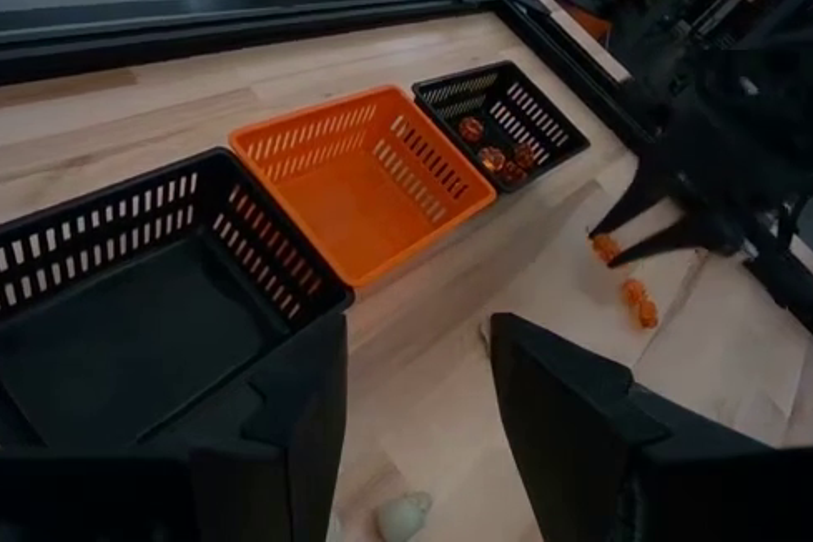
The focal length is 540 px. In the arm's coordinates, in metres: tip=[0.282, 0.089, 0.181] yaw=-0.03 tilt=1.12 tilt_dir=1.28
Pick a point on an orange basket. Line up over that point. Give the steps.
Orange basket: at (373, 183)
Where the gripper would land: (207, 535)
Error right in the image ~ 0.071 m
Error up in the image ~ 0.246 m
Image right, in the arm's axes = (cos(yaw), sin(yaw)) = (cos(-0.03), sin(-0.03)) = (1.000, -0.030)
Image up, in the arm's axes = (-sin(yaw), cos(yaw)) = (0.030, 1.000)
Move = error right * image right + error up * image up = 0.071 * (1.000, -0.030) + 0.246 * (0.030, 1.000) = (0.078, 0.244) m
New position = tip + move = (0.282, 0.089) + (0.078, 0.244) = (0.360, 0.333) m
Distance to move = sqrt(0.078**2 + 0.244**2) = 0.256 m
Lined up already (within 0.02 m)? 0.256 >= 0.02, so no
